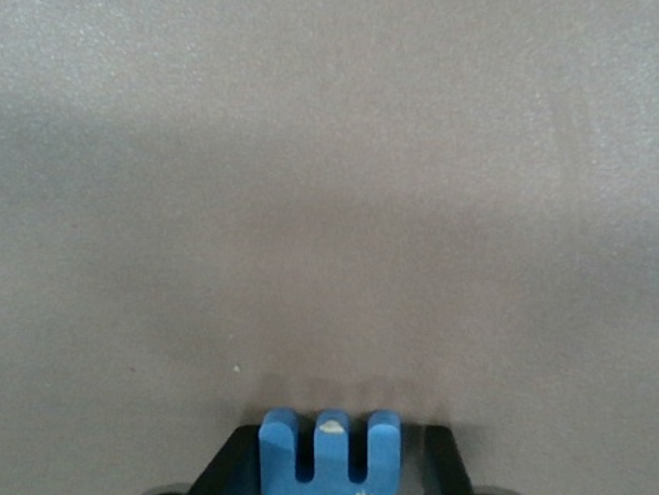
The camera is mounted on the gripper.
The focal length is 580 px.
What distance separates point (532, 386) from the blue foam letter at (328, 470)? 5.7 cm
Report the depth value at the blue foam letter at (328, 470). 14.3 cm
Report the point-to-point distance between point (492, 174) and point (228, 221). 6.6 cm
